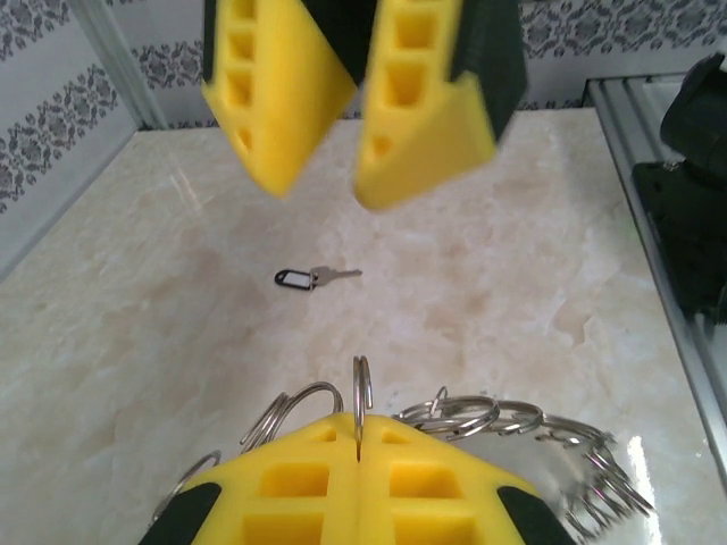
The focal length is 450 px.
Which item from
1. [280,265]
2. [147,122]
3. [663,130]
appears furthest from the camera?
[147,122]

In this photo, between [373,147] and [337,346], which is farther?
[337,346]

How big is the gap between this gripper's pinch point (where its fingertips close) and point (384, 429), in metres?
0.012

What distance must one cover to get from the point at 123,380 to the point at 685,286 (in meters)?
0.497

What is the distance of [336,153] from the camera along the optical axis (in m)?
0.605

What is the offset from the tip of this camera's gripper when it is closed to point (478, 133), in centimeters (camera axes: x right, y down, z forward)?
(3.0, -7.0, 1.7)

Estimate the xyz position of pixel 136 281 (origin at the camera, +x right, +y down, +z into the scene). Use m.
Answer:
(-0.244, 0.005, 0.496)

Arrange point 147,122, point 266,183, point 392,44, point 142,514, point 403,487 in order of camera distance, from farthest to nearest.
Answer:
point 147,122 > point 142,514 > point 266,183 > point 392,44 > point 403,487

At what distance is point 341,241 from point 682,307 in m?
0.316

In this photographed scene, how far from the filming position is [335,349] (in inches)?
15.46

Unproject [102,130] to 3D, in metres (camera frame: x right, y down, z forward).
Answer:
(-0.414, -0.239, 0.723)

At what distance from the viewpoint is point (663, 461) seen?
291mm

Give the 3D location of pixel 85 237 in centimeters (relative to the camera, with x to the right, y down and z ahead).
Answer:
(-34.5, -4.9, 56.6)

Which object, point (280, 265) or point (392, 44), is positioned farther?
point (280, 265)

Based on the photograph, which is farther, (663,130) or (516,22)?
(663,130)

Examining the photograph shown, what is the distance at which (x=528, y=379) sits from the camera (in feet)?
1.132

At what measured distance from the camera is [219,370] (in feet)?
1.302

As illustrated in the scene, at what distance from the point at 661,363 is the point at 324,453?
0.355 metres

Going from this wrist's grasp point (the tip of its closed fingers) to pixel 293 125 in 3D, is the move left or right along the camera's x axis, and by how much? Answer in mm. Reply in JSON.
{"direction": "left", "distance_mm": 20}

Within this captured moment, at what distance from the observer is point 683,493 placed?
0.910 ft

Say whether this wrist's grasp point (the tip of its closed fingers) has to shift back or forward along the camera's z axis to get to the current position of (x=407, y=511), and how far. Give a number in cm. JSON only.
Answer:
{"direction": "back", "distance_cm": 3.5}

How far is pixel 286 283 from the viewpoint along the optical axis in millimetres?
452

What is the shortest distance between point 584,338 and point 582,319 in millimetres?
20

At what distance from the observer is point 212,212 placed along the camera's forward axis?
1.834 feet

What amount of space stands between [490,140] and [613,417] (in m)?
0.284

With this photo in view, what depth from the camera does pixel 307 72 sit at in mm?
140

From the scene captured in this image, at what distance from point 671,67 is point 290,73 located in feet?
2.215
